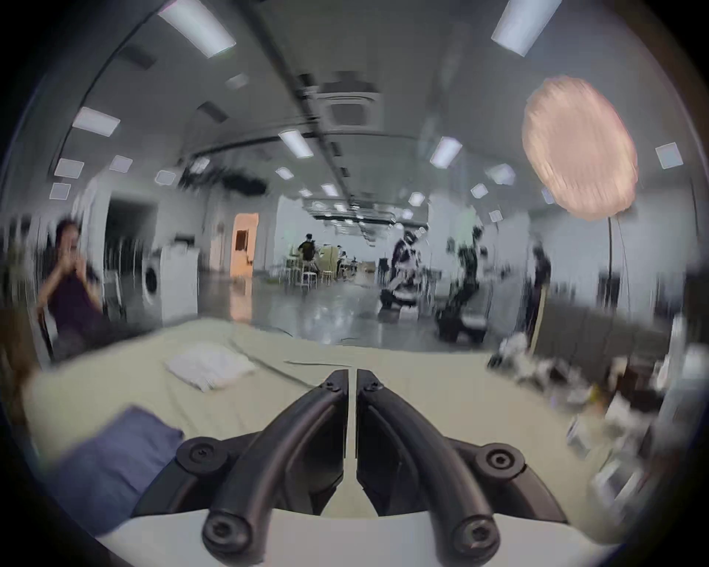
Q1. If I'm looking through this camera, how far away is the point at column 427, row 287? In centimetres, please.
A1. 417.0 centimetres

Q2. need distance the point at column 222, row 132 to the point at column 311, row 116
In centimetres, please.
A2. 256.6 centimetres

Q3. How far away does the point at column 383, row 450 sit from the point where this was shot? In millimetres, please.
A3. 64 millimetres

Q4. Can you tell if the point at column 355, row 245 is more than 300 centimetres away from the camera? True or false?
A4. True

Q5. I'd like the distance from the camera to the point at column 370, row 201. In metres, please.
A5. 5.952 metres

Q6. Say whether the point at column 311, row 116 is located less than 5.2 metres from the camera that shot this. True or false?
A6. True

